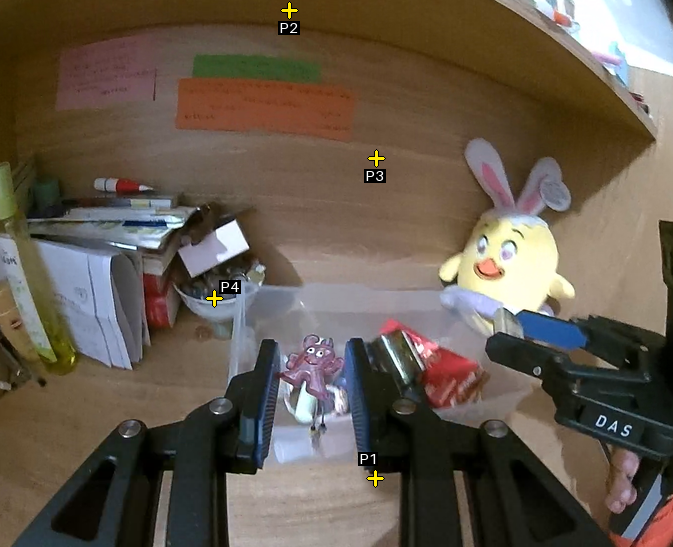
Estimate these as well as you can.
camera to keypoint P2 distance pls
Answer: 19.8 centimetres.
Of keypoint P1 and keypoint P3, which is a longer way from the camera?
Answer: Keypoint P3.
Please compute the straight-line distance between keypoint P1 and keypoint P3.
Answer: 35.4 centimetres.
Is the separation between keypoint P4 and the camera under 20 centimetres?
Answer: No.
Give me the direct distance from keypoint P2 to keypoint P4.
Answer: 29.8 centimetres.
